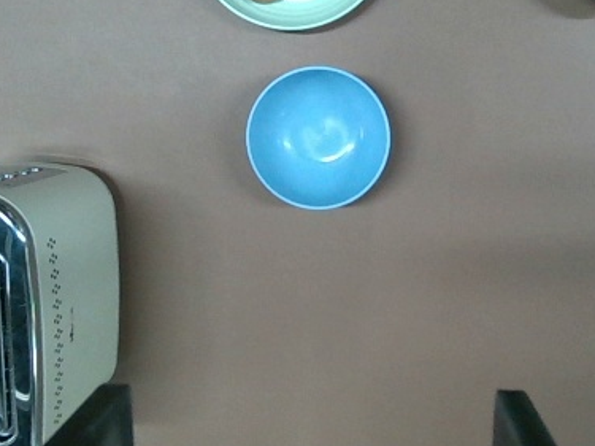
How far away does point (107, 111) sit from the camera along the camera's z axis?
2.135ft

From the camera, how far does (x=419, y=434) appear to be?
679 millimetres

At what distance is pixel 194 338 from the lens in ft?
2.268

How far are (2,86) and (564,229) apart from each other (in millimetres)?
600

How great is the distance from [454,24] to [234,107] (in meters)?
0.237

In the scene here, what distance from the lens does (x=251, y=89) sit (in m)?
0.628

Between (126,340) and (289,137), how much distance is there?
292 mm

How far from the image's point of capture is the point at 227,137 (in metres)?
0.641

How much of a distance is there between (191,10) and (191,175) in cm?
16.8

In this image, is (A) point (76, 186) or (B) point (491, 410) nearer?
(A) point (76, 186)

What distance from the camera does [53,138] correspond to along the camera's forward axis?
2.179 ft

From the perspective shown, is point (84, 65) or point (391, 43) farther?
point (84, 65)

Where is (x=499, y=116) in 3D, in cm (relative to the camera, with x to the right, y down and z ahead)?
(20.2, -10.7, 59.8)

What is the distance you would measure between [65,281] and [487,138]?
0.418m

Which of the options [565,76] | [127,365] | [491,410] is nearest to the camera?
[565,76]

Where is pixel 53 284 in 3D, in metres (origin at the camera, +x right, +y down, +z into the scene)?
(-0.203, 0.051, 0.535)

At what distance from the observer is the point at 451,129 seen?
1.994ft

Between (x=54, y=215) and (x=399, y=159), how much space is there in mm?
325

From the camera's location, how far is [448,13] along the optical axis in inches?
23.01

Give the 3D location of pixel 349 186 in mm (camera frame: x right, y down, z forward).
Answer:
(52, -36, 605)

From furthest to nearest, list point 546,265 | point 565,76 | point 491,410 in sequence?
point 491,410, point 546,265, point 565,76

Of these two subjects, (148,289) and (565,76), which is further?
(148,289)

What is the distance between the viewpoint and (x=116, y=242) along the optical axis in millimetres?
655
